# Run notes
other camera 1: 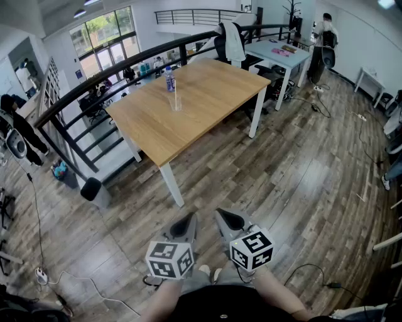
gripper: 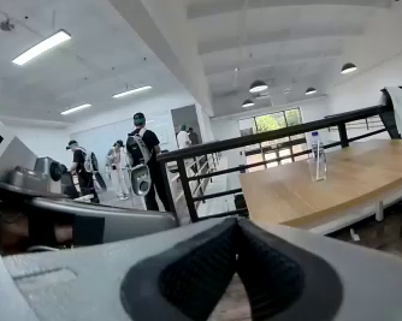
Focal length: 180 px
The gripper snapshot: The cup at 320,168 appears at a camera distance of 0.74 meters.
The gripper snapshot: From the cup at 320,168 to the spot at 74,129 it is 7.16 meters.
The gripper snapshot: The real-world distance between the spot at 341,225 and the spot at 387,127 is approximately 0.92 meters.
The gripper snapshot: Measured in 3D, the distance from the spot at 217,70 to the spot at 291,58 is 2.69 meters.
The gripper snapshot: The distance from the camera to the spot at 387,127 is 0.95 meters.
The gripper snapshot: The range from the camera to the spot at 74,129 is 5.79 meters.
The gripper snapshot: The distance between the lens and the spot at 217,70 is 5.66 meters.
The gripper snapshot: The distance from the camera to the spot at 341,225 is 1.28 meters.
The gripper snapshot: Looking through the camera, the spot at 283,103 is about 5.86 meters away.
